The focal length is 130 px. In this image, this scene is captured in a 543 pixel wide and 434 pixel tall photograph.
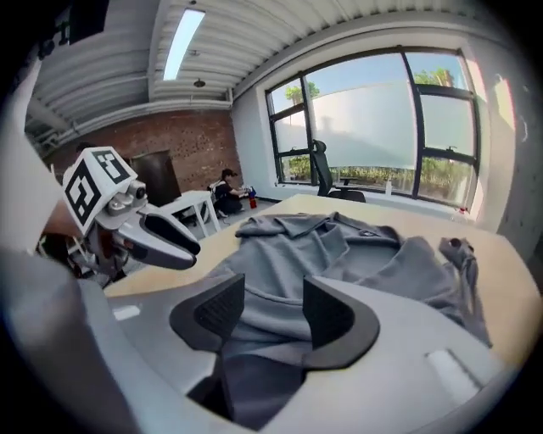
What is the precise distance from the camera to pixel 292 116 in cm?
208.9

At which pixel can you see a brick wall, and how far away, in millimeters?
(182, 144), 2200 millimeters

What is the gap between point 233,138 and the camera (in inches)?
118.04

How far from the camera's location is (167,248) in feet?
0.389

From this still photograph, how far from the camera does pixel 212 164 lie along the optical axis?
2.781 m

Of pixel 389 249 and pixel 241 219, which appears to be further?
pixel 241 219

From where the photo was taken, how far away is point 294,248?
25.0 cm

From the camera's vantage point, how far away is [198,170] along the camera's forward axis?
101.40 inches

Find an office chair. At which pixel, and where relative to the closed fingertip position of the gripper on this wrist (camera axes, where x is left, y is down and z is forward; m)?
(326,178), offset (-0.601, -0.461, 1.312)

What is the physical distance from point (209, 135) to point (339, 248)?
3458mm

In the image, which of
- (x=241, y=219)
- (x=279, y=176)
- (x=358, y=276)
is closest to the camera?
(x=358, y=276)

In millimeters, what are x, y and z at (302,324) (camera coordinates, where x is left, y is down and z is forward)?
(-32, 132, 121)

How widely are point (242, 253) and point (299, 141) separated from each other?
2511 millimetres

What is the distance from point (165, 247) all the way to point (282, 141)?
2.846 metres

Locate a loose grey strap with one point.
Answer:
(461,251)

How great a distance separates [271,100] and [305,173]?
1.772 metres

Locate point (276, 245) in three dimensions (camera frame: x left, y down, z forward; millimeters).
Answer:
(-1, 69, 266)

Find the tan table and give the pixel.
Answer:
(513, 284)

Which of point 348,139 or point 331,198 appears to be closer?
point 331,198

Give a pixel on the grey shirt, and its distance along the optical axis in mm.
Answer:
(356, 254), 219 mm

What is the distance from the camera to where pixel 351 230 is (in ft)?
0.948

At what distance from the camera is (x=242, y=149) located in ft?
9.847
